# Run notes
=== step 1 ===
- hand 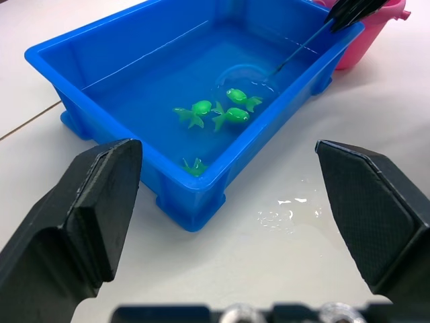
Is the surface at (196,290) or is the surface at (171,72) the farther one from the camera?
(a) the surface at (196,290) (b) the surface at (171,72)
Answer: (b)
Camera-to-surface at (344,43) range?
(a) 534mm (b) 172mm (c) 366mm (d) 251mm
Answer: (d)
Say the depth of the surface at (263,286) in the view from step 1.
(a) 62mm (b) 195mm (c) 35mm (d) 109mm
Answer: (b)
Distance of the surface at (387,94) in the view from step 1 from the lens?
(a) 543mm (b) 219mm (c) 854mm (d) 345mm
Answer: (d)
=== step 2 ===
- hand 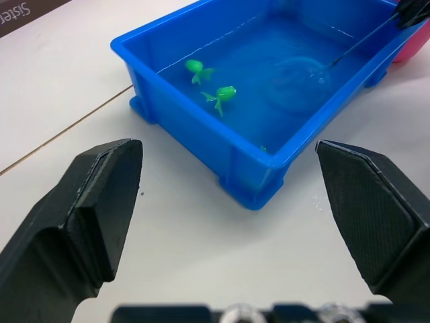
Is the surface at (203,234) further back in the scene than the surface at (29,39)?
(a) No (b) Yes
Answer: (a)
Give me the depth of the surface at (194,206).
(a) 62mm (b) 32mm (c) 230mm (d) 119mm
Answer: (c)
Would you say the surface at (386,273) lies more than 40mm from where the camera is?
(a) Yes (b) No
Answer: (a)
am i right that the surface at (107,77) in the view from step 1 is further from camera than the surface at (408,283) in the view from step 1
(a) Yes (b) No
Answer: (a)
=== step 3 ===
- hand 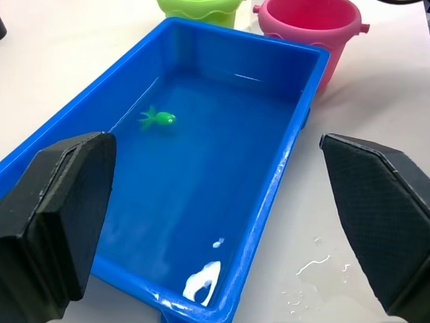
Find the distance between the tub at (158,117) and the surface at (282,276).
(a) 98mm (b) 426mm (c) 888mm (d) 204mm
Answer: (d)
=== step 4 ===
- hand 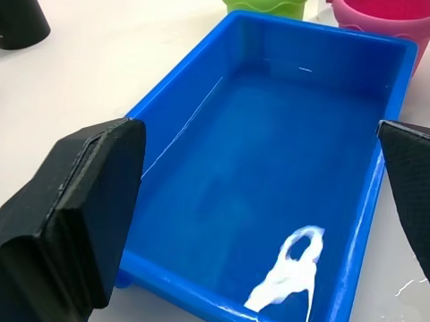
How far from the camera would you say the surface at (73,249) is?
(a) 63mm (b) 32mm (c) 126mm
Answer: (a)
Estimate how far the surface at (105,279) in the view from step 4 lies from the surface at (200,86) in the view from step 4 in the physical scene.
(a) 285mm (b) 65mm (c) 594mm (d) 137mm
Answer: (a)
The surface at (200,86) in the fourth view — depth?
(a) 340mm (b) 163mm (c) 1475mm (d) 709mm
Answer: (a)
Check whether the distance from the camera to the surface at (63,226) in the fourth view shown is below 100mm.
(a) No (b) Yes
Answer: (b)
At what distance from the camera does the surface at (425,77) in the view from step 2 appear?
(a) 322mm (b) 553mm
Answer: (a)
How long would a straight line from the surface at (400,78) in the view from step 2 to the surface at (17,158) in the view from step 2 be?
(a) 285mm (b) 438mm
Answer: (b)
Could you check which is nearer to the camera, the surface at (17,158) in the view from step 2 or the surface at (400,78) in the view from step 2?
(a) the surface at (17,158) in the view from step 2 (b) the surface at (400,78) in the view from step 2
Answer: (a)
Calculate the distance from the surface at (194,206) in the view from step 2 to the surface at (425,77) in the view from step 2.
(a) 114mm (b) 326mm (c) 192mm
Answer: (b)
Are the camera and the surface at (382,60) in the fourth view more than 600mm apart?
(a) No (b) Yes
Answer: (a)
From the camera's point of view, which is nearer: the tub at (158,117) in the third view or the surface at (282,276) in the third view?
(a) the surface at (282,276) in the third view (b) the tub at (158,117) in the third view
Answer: (a)
